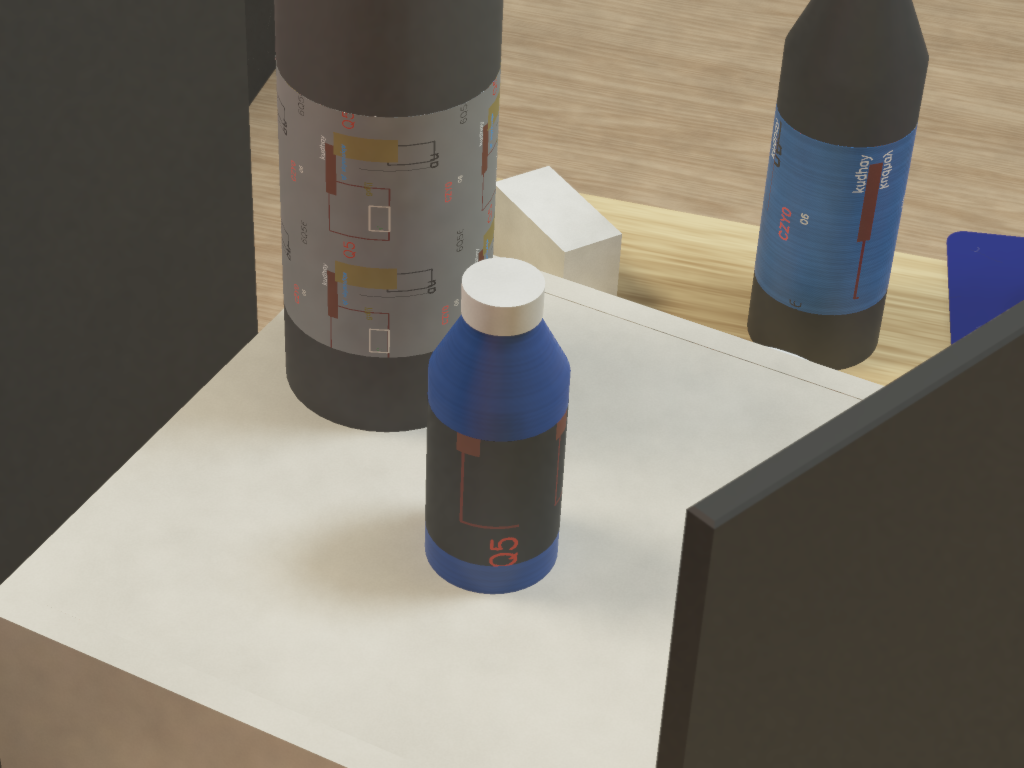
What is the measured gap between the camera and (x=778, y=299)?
4.057 ft

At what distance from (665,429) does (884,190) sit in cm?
30.4

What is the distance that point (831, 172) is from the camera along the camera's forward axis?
1.172 metres

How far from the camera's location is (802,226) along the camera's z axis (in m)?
1.199

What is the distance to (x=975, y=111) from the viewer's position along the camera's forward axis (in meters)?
3.026

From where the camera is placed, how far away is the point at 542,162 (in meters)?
2.886

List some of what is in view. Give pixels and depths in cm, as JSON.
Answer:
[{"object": "bottle", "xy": [496, 435], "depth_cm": 80.8}]

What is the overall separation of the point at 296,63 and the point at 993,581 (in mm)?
378

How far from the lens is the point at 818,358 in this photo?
124.9cm

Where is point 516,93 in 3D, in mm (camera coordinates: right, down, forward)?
(6, -395, 3016)

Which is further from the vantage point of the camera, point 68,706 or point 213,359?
point 213,359

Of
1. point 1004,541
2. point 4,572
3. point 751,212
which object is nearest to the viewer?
point 1004,541

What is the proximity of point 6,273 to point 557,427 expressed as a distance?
1.327ft

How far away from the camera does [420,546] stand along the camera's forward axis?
87.8cm

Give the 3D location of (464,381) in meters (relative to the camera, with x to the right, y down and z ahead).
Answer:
(-0.017, -0.001, 0.803)

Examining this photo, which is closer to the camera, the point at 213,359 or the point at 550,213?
the point at 550,213

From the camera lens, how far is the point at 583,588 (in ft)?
2.831

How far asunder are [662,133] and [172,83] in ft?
5.640
